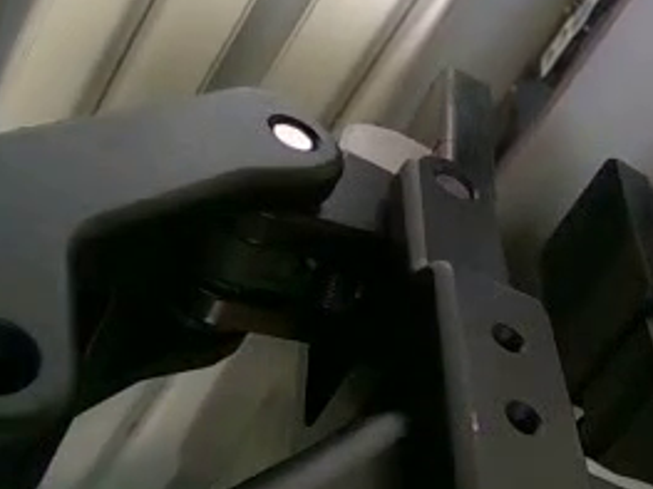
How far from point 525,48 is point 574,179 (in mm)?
27

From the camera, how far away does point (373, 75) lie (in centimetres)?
18.4

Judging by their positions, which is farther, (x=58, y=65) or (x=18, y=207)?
(x=58, y=65)

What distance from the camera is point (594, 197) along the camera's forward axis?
152 millimetres

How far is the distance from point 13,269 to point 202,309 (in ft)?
0.102

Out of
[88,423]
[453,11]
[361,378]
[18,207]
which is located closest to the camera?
[18,207]

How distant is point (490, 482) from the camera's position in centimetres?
7.2

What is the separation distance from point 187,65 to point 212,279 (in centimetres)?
9.1

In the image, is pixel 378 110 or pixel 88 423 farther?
pixel 88 423

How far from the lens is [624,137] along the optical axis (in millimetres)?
176

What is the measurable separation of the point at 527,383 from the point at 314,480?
0.84 inches

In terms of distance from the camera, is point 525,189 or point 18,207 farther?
point 525,189

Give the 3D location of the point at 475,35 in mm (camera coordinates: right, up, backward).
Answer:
(27, 37, -173)

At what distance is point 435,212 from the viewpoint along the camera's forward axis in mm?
114

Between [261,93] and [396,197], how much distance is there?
20mm

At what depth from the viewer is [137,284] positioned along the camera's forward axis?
0.100 meters

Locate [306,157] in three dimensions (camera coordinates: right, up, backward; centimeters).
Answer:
(-0.2, 0.9, -10.7)

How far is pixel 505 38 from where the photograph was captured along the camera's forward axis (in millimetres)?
172

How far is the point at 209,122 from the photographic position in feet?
0.349

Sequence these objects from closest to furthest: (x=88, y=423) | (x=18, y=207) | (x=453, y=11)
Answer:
(x=18, y=207)
(x=453, y=11)
(x=88, y=423)

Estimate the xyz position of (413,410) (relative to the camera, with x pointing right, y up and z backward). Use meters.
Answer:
(0.008, -0.015, -0.087)

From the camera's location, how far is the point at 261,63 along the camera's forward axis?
0.608ft

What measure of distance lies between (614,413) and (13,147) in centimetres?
7.7
